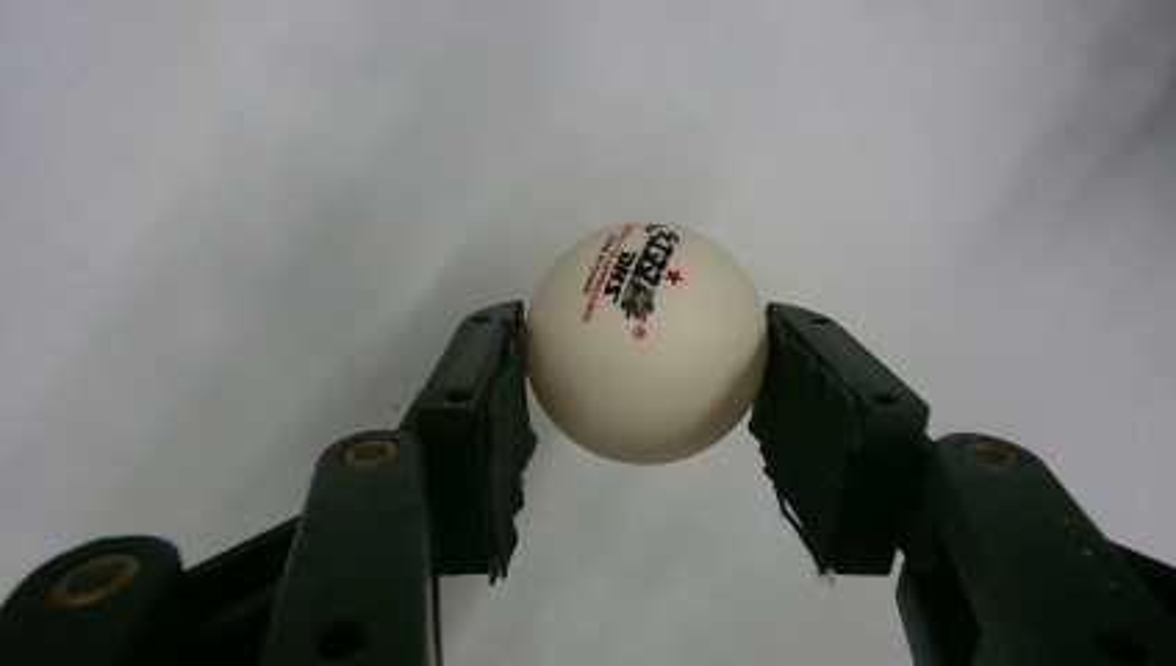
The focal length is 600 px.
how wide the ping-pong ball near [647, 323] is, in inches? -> 1.5 in
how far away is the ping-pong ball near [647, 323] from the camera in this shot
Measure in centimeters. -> 8.5 cm
